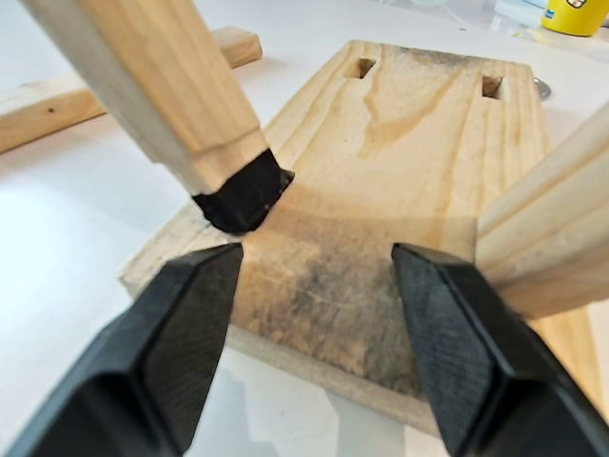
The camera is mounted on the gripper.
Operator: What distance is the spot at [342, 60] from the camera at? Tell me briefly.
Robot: Roughly 21.5 cm.
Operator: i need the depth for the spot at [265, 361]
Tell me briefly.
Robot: Around 11.4 cm.
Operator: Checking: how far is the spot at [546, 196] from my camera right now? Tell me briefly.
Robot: Maybe 7.2 cm.
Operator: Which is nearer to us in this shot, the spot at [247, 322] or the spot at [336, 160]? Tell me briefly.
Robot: the spot at [247, 322]
